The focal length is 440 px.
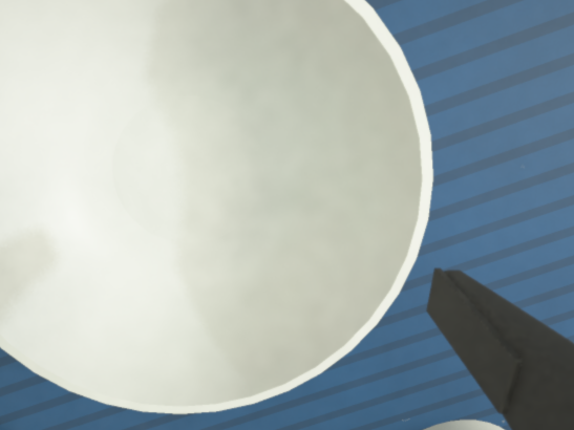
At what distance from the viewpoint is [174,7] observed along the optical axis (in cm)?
12.8

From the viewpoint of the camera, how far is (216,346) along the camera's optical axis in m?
0.159

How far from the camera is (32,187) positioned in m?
0.139

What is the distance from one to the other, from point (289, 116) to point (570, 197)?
0.407ft

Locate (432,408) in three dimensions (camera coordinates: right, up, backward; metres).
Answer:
(0.070, -0.094, -0.224)

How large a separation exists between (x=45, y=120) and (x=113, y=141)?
24 millimetres

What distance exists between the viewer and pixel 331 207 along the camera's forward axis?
160 millimetres

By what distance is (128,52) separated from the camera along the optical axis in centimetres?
13.8

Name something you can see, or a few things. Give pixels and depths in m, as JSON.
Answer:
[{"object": "bowl", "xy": [172, 177], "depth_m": 0.161}]

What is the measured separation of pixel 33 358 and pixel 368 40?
0.132m

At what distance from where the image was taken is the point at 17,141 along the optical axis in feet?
0.427

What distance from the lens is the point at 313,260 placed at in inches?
6.44

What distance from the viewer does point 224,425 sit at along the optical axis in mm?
207

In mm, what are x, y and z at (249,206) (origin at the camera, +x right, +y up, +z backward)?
(-15, 3, -170)
